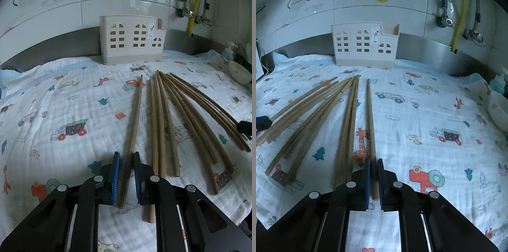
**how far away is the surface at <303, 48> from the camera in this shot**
About 13.5in

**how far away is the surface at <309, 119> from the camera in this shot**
About 6.3in

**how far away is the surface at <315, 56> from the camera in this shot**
About 13.8in

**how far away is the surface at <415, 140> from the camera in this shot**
About 6.1in

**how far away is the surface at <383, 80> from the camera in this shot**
About 10.3in

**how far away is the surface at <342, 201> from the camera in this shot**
About 2.3in

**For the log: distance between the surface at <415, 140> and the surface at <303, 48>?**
About 21.4in

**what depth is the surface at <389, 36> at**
About 10.0in

